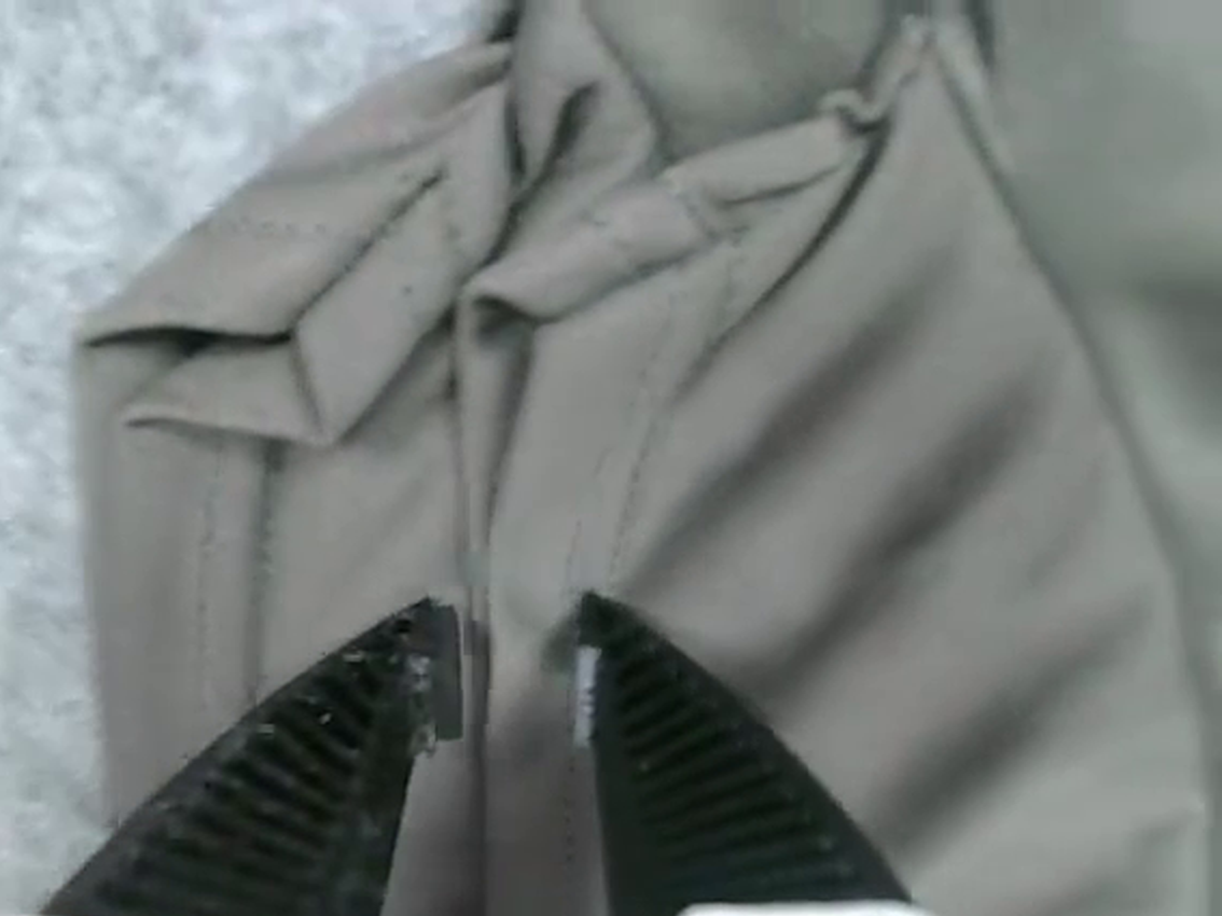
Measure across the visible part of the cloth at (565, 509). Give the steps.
Real size ≈ 12.5 cm
Edge pixels: (88, 534), (1137, 480)
Apparent size = sqrt((1137 - 88)^2 + (534 - 480)^2) = 1050 px
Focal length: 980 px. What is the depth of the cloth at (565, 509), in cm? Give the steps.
Depth = focal length * real size / apparent size = 980 * 12.5 / 1050 = 11.7 cm
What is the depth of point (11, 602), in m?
0.116
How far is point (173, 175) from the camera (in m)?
0.098
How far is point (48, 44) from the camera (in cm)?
9.2
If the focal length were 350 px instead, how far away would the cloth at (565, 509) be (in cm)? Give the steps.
Depth = focal length * real size / apparent size = 350 * 12.5 / 1050 = 4.2 cm
